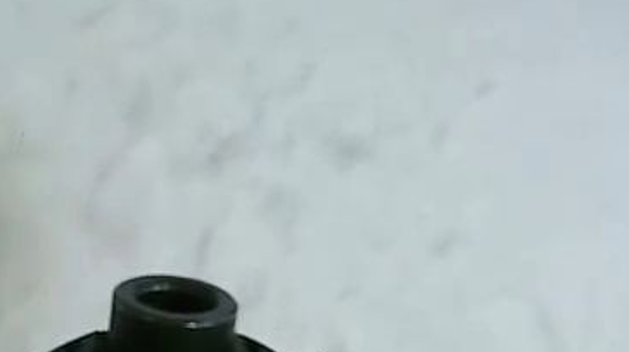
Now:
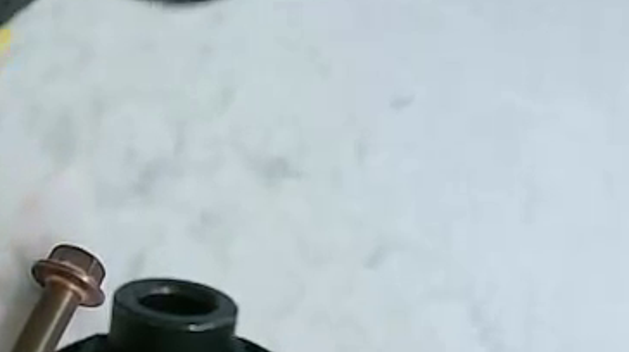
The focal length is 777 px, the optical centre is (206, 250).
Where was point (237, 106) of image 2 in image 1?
[312, 83]
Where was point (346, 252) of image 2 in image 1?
[410, 241]
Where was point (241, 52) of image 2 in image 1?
[320, 26]
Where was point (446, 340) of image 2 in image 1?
[504, 337]
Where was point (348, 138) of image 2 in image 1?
[422, 123]
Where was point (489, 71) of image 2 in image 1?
[579, 57]
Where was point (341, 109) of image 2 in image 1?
[418, 91]
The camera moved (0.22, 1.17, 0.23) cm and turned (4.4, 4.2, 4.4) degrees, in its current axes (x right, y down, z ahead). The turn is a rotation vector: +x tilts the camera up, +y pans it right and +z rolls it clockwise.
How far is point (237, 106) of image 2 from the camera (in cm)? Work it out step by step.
Match in image 1: (312, 83)
Lens distortion: small
Without the rotation = (312, 83) rotated by (-4.4, -4.2, -4.4) degrees = (243, 140)
Shift in y = 140 - 106 = 34 px
Pixels from centre = 140 - 250 = -110 px
Depth = (focal length * move down - pixels from centre * move ahead) / shift = (777 * 1.17 - (-110) * 0.23) / 34 = (909.09 - (-25.3)) / 34 = 934.39 / 34 = 27.5 cm
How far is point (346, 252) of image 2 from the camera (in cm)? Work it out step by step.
Match in image 1: (410, 241)
Lens distortion: small
Without the rotation = (410, 241) rotated by (-4.4, -4.2, -4.4) degrees = (351, 287)
Shift in y = 287 - 252 = 35 px
Pixels from centre = 287 - 250 = 37 px
Depth = (focal length * move down - pixels from centre * move ahead) / shift = (777 * 1.17 - 37 * 0.23) / 35 = (909.09 - 8.51) / 35 = 900.58 / 35 = 25.7 cm
